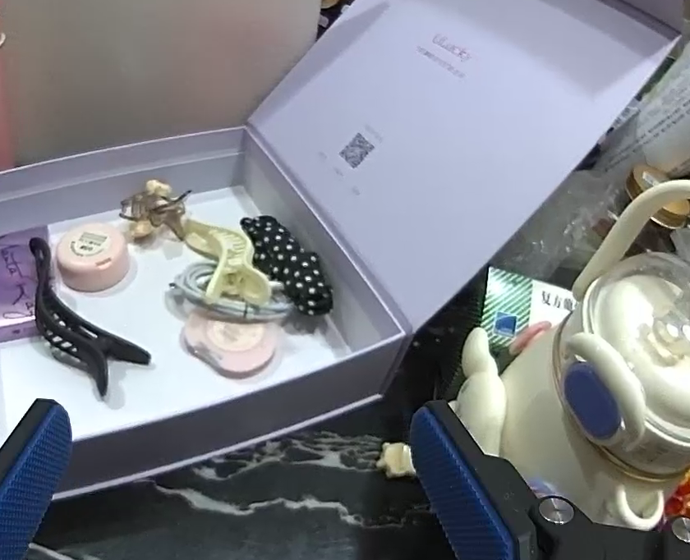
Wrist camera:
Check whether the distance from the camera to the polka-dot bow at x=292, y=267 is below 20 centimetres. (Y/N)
N
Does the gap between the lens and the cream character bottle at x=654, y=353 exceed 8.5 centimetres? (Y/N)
Y
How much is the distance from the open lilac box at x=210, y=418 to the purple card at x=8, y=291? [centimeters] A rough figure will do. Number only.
17
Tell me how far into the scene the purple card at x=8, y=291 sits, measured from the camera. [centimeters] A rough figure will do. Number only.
27
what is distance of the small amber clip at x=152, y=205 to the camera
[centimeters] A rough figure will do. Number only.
34
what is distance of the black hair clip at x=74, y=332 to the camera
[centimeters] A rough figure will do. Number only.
25
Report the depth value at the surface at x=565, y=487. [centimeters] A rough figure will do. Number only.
16
